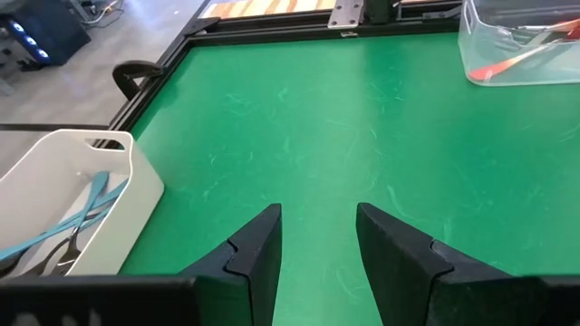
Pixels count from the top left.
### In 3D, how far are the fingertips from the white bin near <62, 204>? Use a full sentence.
The straight-line distance between the gripper tips and the white bin near <62, 204> is 401 mm.

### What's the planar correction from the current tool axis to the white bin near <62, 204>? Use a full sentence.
It's 304 mm to the left and 117 mm down in the gripper's frame.

